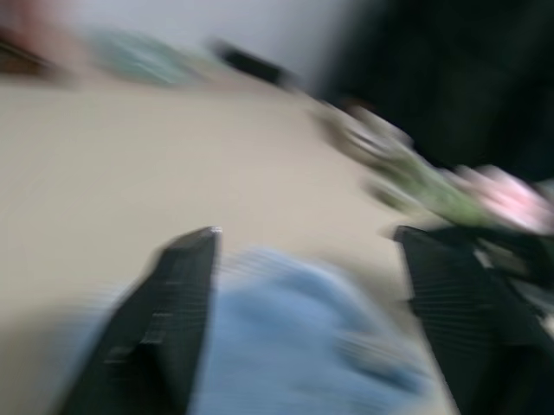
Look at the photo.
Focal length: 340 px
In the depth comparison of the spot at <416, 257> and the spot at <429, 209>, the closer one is the spot at <416, 257>.
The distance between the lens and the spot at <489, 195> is 51.9 centimetres.
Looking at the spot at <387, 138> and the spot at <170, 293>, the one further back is the spot at <387, 138>.
